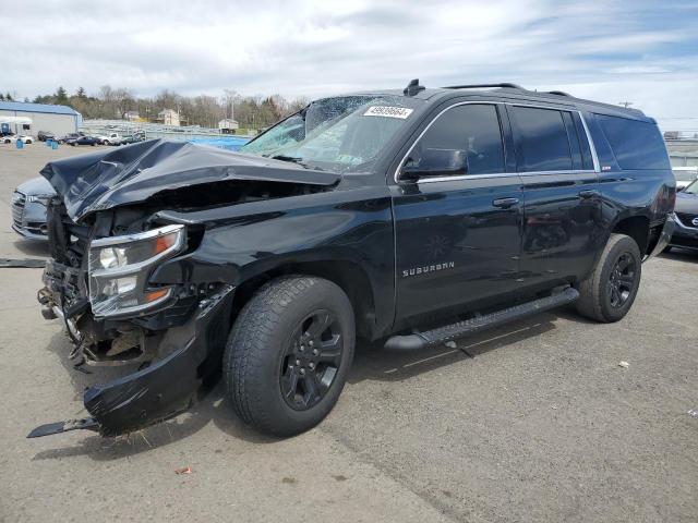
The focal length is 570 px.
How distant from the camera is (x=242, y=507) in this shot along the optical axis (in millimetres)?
2535

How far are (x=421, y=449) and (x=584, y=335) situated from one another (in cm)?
265

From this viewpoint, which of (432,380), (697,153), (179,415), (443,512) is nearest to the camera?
(443,512)

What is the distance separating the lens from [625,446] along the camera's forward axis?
3229mm

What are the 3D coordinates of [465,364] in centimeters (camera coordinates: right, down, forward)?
(86, 76, 425)

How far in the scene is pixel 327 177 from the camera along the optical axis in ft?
10.7

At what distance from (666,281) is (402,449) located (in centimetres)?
604

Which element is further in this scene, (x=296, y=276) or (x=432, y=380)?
(x=432, y=380)

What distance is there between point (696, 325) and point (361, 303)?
3.98m

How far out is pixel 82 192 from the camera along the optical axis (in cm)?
327

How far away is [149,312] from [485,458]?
6.12 feet

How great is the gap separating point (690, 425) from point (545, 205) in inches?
68.6

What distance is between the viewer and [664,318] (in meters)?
5.77

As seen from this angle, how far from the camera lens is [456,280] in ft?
12.3

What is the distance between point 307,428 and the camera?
3141 mm

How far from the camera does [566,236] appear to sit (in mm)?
4570

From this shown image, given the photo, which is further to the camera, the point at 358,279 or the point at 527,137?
the point at 527,137

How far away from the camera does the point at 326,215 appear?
3.07 metres

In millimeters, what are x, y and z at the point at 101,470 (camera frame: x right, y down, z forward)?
(-1186, 1003, 2756)

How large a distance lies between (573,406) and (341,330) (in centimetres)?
164

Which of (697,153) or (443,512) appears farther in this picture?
(697,153)

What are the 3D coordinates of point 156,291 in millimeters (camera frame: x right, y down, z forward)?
(-887, 138, 2645)

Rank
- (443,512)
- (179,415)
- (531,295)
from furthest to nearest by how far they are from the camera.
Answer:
(531,295), (179,415), (443,512)
